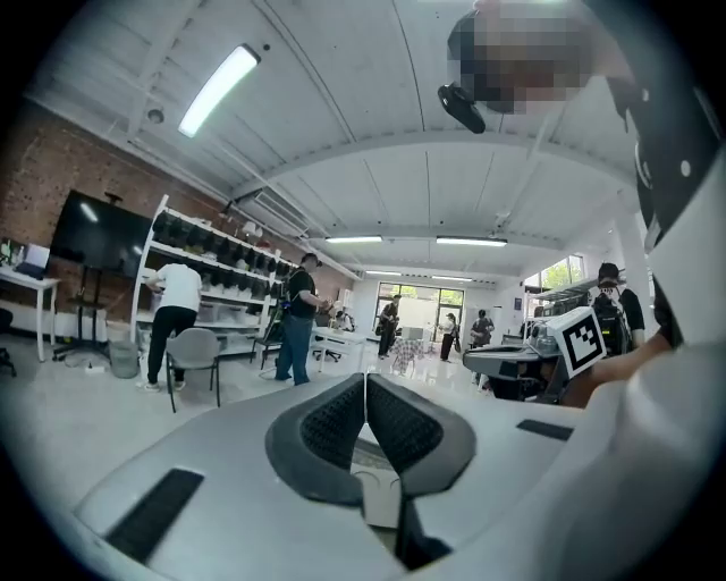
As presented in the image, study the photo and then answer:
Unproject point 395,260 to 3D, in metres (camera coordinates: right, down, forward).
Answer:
(0.942, -0.883, 5.022)

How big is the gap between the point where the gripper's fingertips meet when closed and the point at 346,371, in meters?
3.19

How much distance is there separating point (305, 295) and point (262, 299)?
141.2cm

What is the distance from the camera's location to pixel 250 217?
9.104ft

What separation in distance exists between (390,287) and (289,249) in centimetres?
304.7

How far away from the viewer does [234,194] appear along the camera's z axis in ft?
7.79

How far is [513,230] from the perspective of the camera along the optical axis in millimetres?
2404

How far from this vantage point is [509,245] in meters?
2.63

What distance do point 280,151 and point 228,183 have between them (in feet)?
4.79

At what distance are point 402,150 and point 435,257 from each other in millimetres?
3427

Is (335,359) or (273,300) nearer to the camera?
(273,300)

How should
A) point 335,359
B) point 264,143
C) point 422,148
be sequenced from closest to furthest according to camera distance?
point 422,148 < point 264,143 < point 335,359

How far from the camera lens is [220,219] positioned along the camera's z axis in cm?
199.9

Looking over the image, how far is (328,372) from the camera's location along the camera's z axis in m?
2.74

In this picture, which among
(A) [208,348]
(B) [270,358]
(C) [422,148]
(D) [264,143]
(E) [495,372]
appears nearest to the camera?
(E) [495,372]

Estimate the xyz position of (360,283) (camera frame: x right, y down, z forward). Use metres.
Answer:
(-0.115, -0.217, 5.428)

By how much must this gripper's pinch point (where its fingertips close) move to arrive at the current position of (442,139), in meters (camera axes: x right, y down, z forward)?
(0.705, -1.417, 1.055)

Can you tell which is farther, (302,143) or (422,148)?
(302,143)

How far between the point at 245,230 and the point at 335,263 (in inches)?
110.02

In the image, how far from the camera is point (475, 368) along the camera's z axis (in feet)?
0.64

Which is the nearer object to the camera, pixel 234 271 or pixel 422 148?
pixel 422 148

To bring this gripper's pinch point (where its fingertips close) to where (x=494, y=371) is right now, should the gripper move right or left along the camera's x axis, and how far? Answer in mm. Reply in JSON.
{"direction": "right", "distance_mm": 157}

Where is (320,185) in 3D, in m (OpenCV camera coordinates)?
(-0.658, -1.592, 2.333)

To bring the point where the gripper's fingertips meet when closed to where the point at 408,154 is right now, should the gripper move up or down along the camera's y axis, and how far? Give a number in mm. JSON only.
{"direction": "up", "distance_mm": 1559}

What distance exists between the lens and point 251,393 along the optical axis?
5.223 feet

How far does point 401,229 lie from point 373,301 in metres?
2.63

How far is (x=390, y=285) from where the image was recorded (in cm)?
517.7
